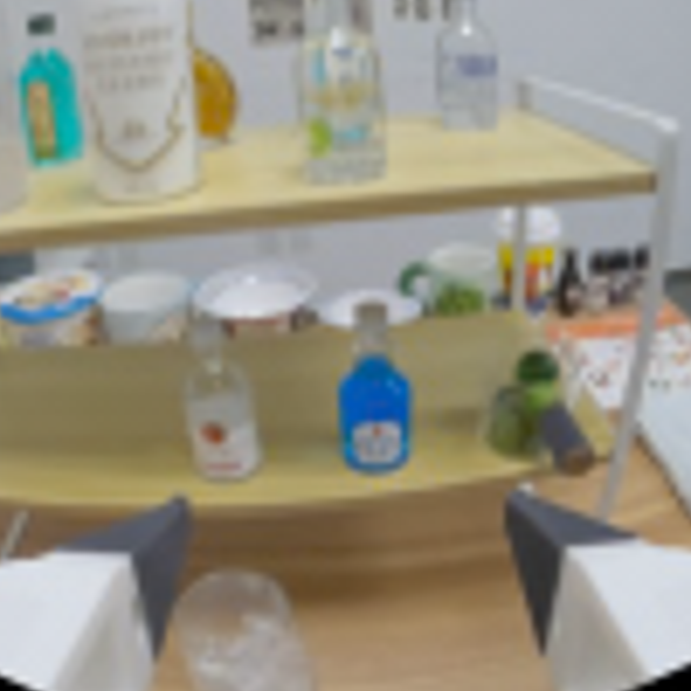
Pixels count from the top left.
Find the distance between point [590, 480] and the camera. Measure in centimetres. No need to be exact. Approximately 53 cm.
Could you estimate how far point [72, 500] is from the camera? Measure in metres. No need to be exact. Roughly 0.33 m.
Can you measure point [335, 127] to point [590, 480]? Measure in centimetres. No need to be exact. They're about 43 cm apart.
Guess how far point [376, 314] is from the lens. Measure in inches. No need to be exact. Maybe 12 in.
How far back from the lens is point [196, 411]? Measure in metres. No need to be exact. 0.32 m from the camera.
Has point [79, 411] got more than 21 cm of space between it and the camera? Yep.
